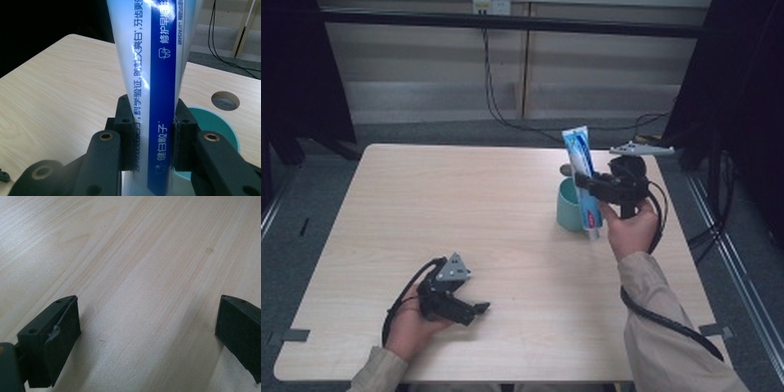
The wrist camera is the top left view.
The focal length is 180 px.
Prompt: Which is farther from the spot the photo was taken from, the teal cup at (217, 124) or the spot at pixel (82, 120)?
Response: The spot at pixel (82, 120) is further away.

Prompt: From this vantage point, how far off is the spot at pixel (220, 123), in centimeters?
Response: Its depth is about 19.7 centimeters.

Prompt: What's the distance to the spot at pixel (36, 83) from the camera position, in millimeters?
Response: It's 464 millimeters away.

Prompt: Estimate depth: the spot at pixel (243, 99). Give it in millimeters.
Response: It's about 330 millimeters away.

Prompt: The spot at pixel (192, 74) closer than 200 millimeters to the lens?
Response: no

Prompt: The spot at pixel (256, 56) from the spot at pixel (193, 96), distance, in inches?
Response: About 54.8 inches, straight-line.

